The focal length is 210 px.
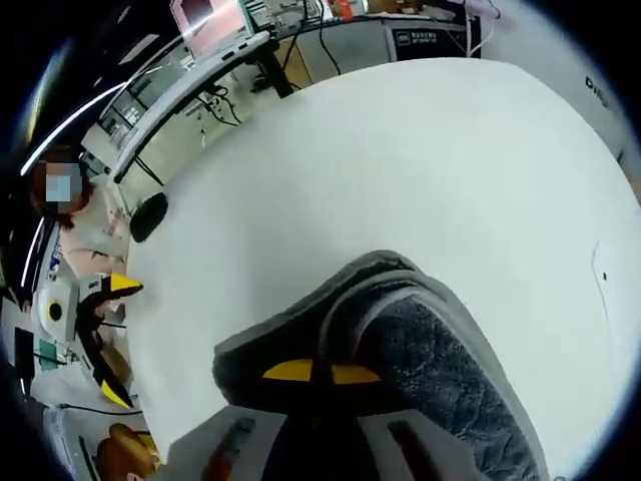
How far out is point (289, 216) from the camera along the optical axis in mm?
188

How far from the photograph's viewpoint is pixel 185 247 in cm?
22.6

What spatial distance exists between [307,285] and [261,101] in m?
2.809

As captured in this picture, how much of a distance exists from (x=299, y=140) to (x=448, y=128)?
17.8 centimetres

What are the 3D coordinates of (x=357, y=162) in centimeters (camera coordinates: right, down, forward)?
(3.4, -9.2, 18.8)

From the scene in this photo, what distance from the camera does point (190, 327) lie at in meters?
0.182

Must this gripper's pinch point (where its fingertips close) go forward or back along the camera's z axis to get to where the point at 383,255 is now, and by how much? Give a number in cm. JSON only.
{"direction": "forward", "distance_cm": 2.3}

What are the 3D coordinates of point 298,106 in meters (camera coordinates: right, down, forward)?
(-0.036, -0.236, 0.266)

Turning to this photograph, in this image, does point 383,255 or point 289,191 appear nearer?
point 383,255

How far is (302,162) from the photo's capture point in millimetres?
210

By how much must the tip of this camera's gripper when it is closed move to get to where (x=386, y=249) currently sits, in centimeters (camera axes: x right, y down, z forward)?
(3.6, -6.2, 2.3)

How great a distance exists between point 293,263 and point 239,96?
3.478m

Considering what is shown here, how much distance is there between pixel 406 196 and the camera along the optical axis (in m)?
0.161

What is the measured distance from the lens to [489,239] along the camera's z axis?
12.6 centimetres

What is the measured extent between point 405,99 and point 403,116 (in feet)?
0.161

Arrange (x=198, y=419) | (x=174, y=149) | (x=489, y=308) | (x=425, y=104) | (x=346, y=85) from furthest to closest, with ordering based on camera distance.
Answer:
(x=174, y=149), (x=346, y=85), (x=425, y=104), (x=198, y=419), (x=489, y=308)

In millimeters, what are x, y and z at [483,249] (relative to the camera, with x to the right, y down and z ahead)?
(123, -7, 126)

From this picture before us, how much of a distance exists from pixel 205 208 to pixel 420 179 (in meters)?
0.248

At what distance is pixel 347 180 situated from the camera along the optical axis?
0.184 metres

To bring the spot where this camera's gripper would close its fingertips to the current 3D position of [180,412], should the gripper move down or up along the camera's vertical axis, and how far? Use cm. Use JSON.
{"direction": "down", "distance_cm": 12.2}

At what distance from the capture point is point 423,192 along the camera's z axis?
157 millimetres

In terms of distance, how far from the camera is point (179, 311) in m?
0.194

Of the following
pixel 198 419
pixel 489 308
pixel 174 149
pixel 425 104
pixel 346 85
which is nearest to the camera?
pixel 489 308

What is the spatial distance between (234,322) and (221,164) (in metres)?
0.229

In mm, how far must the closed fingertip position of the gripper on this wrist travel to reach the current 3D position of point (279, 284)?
69

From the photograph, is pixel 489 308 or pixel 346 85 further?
pixel 346 85

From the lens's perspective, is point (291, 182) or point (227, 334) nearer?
point (227, 334)
